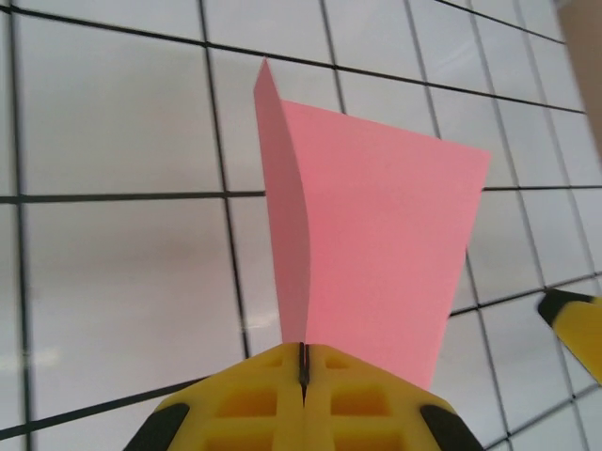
Along the optical axis, what's the offset from the spot at pixel column 226, row 378 to the spot at pixel column 209, row 267 (inches)? -> 5.2 in.
the spot at pixel column 140, row 123 vs the spot at pixel column 584, row 271, which is further away -> The spot at pixel column 584, row 271.
How much farther from the camera is the spot at pixel column 516, row 102 than the spot at pixel column 39, row 257 (inches)? -> 9.2 in.
Checking: how far is the spot at pixel column 510, row 239 from my camera right now (inches)? -> 13.6 in.
In three-dimensional space, how far apart are the spot at pixel column 209, row 267 and the spot at pixel column 510, row 239 (inches)? -> 11.1 in.
How far is the spot at pixel column 39, row 257 away from the spot at pixel column 226, row 378 (inches)? -> 5.7 in.
